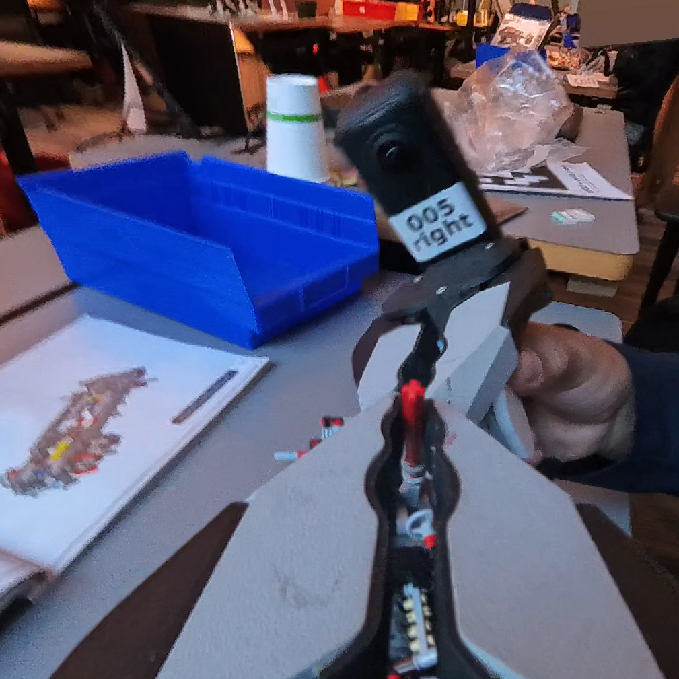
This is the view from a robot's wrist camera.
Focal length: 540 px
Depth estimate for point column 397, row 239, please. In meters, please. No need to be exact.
0.72
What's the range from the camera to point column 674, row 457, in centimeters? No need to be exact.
30
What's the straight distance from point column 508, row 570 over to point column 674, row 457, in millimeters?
298
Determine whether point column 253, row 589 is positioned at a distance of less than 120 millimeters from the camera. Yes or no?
Yes
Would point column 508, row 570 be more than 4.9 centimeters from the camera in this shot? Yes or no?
Yes
